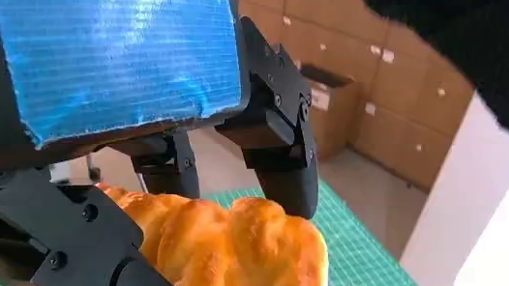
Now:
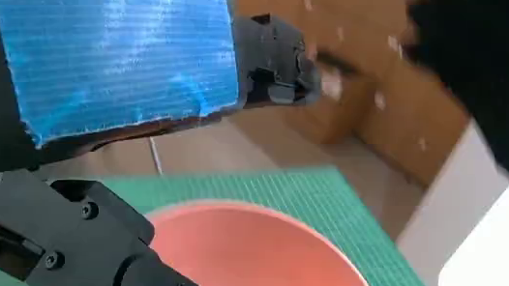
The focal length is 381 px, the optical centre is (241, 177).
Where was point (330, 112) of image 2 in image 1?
[322, 125]
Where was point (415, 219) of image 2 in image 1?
[419, 226]
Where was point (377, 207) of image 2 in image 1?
[380, 217]
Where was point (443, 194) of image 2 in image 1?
[445, 196]
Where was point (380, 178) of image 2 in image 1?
[380, 187]
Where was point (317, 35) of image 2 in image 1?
[300, 50]
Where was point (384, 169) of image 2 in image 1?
[383, 177]
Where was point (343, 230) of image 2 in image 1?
[333, 246]
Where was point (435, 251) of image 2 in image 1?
[445, 257]
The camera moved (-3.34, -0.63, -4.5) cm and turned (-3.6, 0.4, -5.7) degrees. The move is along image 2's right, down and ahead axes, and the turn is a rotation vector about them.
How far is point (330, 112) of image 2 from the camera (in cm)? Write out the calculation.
In image 1: (322, 125)
Lens distortion: small
Without the rotation = (322, 125) rotated by (3.6, -0.4, 5.7) degrees = (326, 109)
Parallax in x = 326 - 330 = -4 px, too small to triangulate
Estimated depth ~ 184.0 cm
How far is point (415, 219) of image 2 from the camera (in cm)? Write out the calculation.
In image 1: (419, 226)
Lens distortion: small
Without the rotation = (419, 226) rotated by (3.6, -0.4, 5.7) degrees = (410, 219)
Parallax in x = 410 - 415 = -5 px, too small to triangulate
Estimated depth ~ 109.0 cm
